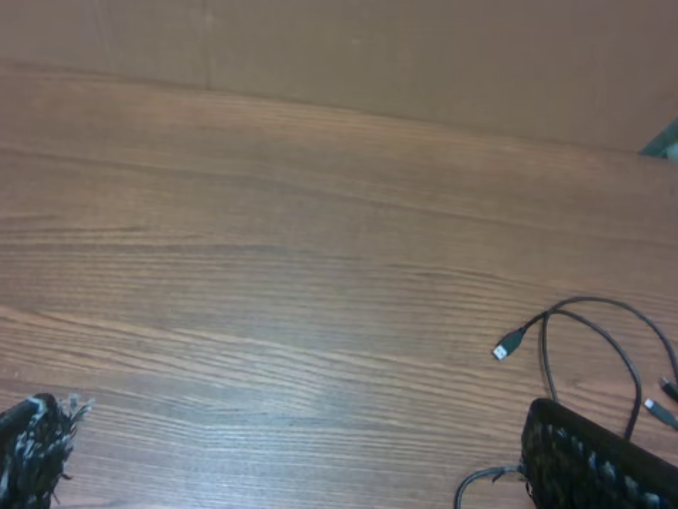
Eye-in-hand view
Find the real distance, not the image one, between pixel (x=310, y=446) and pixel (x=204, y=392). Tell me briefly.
Looks like 4.6 inches.
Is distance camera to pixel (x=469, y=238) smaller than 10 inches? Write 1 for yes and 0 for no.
0
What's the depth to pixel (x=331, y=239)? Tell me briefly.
The depth is 22.3 inches.
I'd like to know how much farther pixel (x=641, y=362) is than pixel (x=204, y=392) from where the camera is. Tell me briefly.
4.2 inches farther.
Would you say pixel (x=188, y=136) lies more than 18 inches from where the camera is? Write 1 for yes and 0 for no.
1
